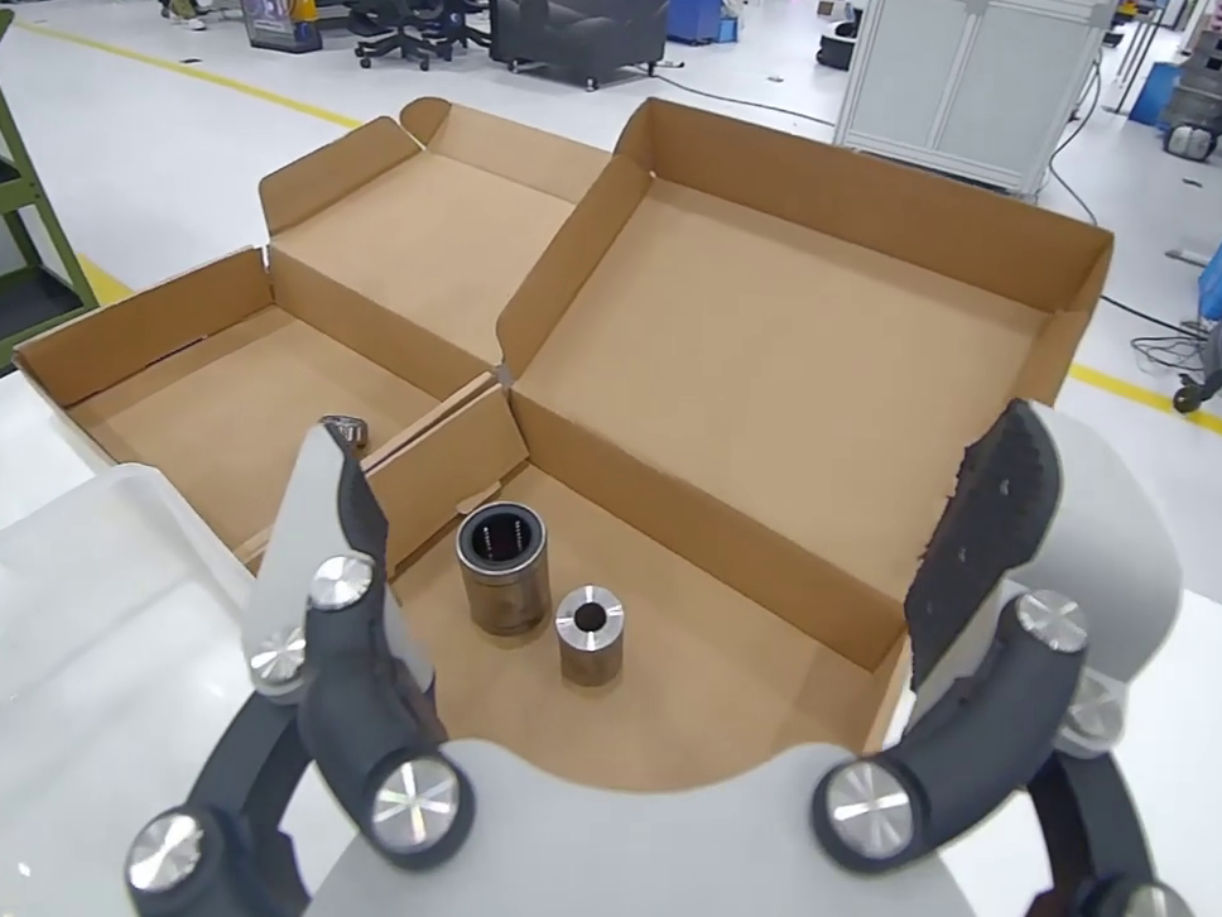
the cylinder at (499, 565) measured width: 0.047 m
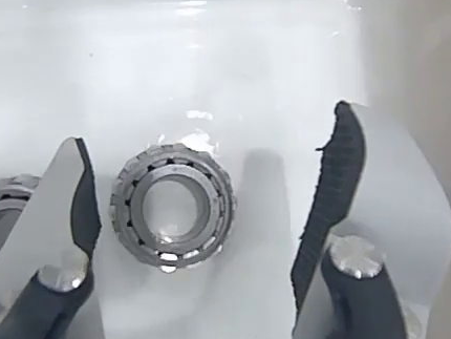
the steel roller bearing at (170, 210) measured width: 0.036 m
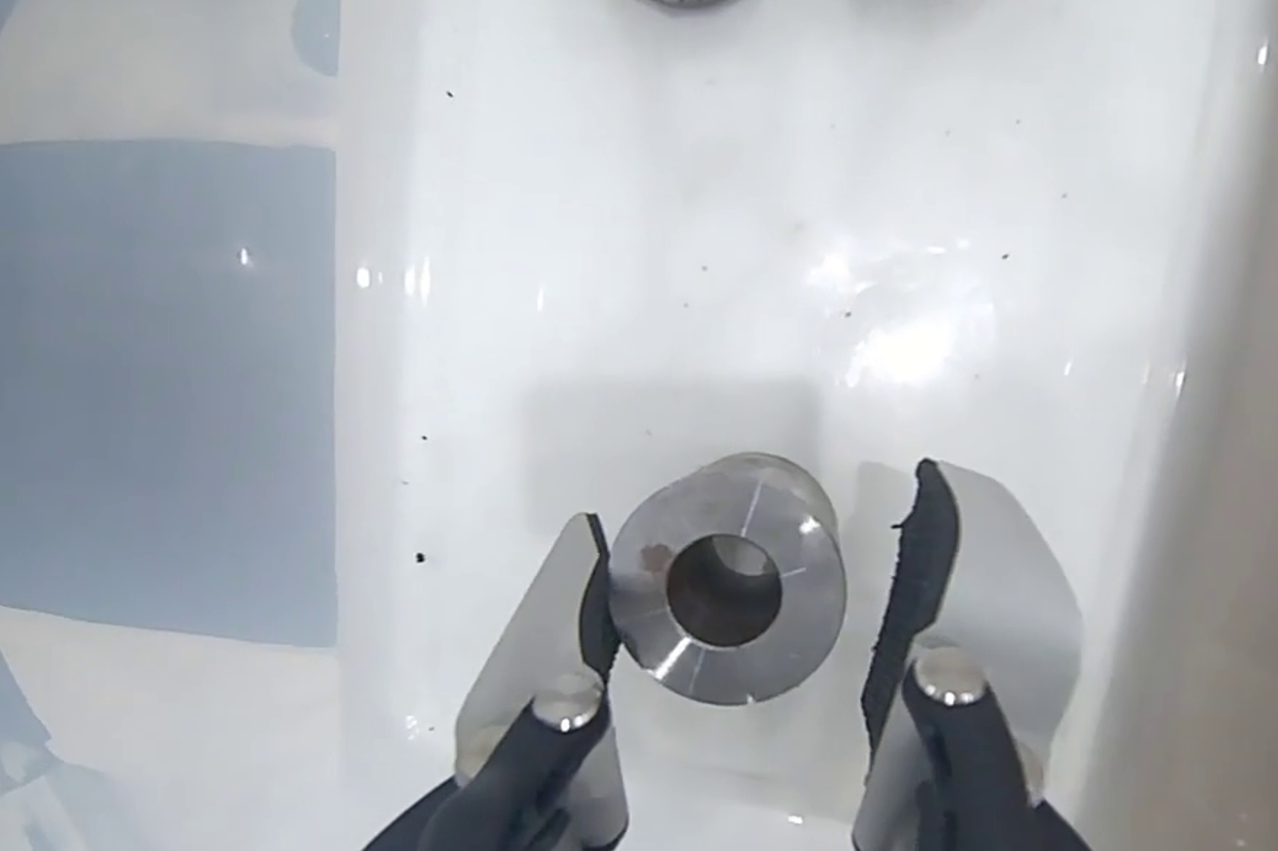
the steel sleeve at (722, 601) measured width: 0.037 m
